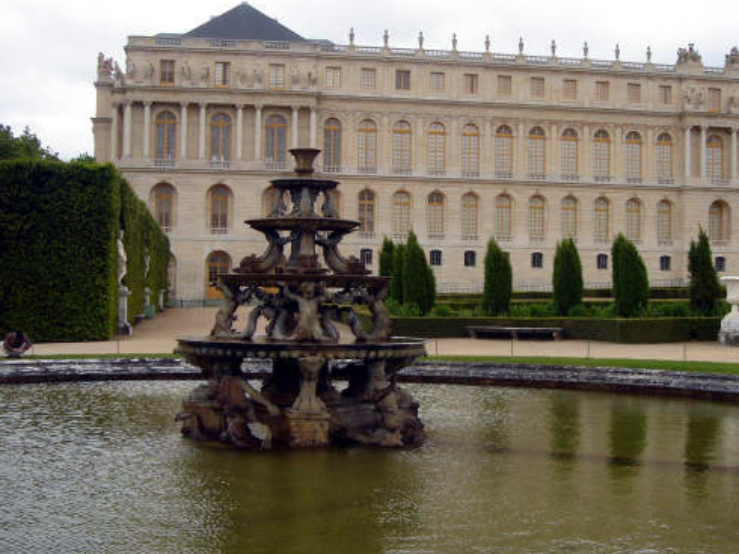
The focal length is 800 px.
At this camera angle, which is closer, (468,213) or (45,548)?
(45,548)

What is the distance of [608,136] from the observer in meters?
58.2

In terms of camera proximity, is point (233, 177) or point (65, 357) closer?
point (65, 357)

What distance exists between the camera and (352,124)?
55246 millimetres

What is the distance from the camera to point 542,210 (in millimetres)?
57726

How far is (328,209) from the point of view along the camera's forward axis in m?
11.3

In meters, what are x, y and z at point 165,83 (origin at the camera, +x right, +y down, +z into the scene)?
(-13.36, -12.60, 53.11)

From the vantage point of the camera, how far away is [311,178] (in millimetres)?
11356

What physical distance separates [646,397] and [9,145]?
4666 cm

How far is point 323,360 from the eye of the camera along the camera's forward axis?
10.0 meters

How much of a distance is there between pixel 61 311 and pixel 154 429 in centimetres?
1582

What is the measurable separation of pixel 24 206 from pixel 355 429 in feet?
61.2

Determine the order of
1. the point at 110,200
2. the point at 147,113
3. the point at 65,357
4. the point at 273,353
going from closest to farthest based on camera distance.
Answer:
the point at 273,353 → the point at 65,357 → the point at 110,200 → the point at 147,113

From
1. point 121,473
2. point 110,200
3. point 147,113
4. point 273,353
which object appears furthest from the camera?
point 147,113

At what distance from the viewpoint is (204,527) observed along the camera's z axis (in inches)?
242

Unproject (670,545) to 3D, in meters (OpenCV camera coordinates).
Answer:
(2.21, 1.97, 5.82)

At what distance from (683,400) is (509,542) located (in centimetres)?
927

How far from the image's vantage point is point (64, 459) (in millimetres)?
8511

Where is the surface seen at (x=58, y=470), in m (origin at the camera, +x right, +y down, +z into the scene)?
(-3.13, 1.94, 8.05)

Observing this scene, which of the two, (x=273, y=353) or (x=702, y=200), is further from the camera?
(x=702, y=200)

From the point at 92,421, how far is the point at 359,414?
3.71 metres

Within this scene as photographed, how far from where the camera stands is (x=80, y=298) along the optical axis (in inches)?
985

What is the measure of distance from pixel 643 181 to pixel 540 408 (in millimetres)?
49182
